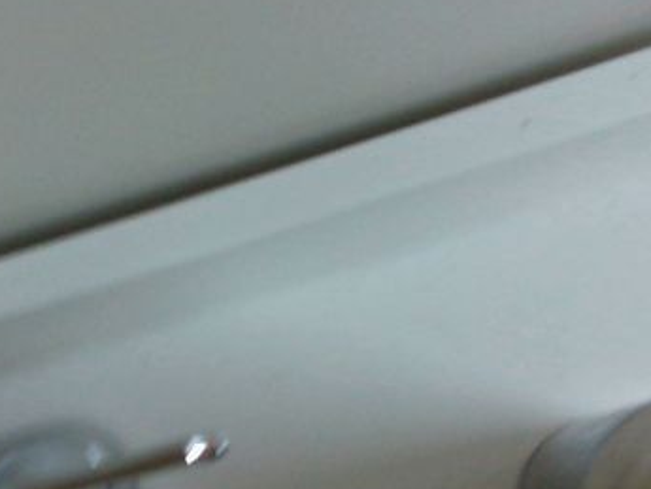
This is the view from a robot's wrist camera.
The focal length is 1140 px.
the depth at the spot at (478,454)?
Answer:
approx. 38.6 centimeters
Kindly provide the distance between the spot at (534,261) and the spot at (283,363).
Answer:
approx. 9.2 centimeters
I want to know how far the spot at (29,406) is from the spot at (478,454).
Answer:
approx. 15.4 centimeters
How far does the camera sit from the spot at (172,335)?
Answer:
approx. 39.3 centimeters
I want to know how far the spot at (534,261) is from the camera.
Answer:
approx. 39.6 centimeters
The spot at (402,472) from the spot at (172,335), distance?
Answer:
approx. 9.1 centimeters
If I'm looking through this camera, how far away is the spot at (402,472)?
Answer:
approx. 38.5 centimeters
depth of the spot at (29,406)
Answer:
approx. 38.9 centimeters
